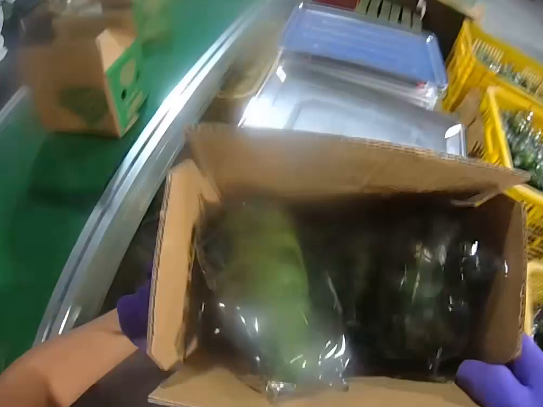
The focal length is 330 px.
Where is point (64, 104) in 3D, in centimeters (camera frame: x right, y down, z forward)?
(-35.0, -17.2, 46.5)

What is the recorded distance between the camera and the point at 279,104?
511mm

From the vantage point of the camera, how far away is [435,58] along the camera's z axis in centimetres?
59.7

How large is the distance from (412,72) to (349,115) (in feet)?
0.639

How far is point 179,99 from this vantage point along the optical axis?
0.569 meters

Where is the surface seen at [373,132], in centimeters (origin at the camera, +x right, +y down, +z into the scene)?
(15.2, -10.9, 47.8)

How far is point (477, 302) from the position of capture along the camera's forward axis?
167 millimetres

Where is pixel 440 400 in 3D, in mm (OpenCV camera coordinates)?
(91, 107, 141)

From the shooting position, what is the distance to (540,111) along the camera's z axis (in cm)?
82.3

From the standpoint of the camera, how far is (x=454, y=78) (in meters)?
1.074

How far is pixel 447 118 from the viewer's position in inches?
20.74

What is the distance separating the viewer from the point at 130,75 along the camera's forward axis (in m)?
0.477

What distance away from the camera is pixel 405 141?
0.473 metres
